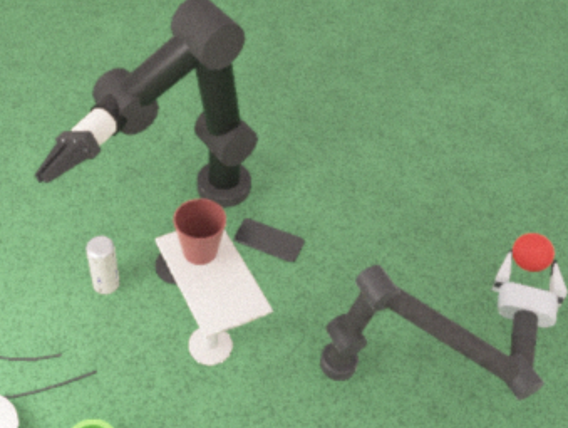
Calculate the distance from the can at (103, 264) to the spot at (232, 180). Answer: About 0.37 m.
Of the spot at (232, 180) and the spot at (461, 130), which lies nearer to the camera? Answer: The spot at (232, 180).
Depth of the can at (103, 264) from the viewer? Answer: About 1.41 m.
